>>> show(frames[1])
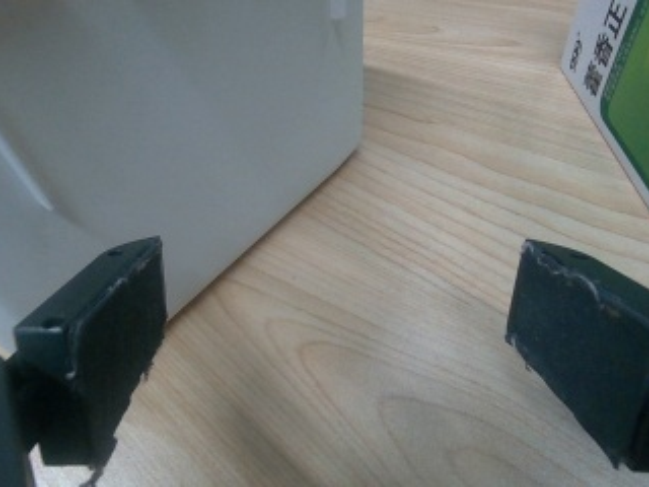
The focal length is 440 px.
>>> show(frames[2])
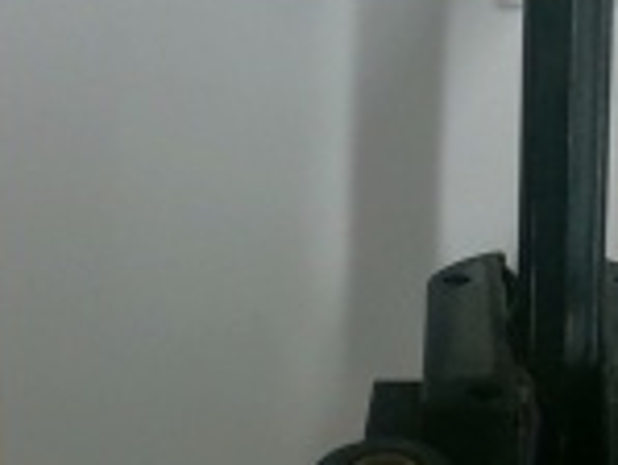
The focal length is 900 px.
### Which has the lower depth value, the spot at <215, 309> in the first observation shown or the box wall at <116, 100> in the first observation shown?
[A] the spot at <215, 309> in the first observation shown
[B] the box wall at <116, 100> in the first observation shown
[B]

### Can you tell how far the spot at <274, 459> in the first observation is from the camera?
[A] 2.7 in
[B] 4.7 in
[B]

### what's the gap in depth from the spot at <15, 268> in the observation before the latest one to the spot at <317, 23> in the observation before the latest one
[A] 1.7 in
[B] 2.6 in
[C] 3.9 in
[A]

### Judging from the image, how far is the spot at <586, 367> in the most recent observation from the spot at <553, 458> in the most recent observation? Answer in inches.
0.4 in

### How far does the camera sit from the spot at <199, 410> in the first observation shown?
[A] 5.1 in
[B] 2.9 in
[A]

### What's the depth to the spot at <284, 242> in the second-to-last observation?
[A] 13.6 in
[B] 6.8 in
[B]

